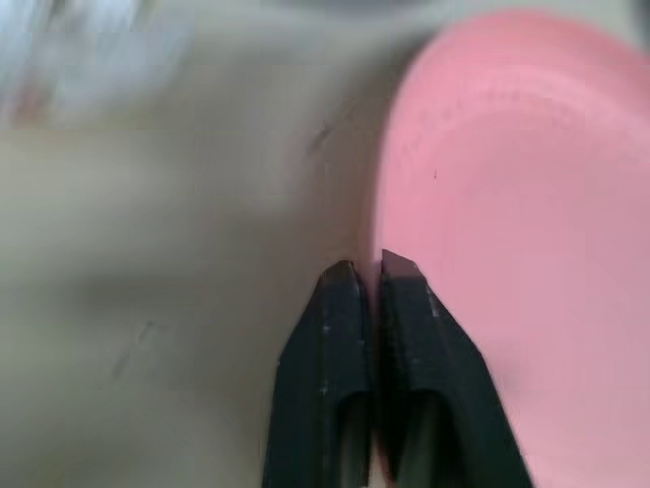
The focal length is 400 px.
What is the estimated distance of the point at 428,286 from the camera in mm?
75

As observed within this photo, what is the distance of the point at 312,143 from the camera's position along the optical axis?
0.127m

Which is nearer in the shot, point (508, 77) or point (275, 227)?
point (275, 227)

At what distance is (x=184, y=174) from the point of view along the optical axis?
115 millimetres

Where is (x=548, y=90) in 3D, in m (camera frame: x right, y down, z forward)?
(0.092, -0.062, 0.162)

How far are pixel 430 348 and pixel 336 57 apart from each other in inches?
4.39

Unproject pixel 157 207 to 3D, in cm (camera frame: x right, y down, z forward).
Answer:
(-4.5, -1.0, 11.0)

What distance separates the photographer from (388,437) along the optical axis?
0.066 m

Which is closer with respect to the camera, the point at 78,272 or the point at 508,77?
the point at 78,272

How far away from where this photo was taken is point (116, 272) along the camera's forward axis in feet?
0.335

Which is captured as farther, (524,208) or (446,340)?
(524,208)

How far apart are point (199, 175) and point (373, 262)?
59 millimetres

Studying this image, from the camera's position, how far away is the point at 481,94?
0.145 meters

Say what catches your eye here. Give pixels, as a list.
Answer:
- round pink plastic plate (508,255)

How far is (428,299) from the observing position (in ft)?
0.236

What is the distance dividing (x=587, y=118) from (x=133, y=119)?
0.176 m

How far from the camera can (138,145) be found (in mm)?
112
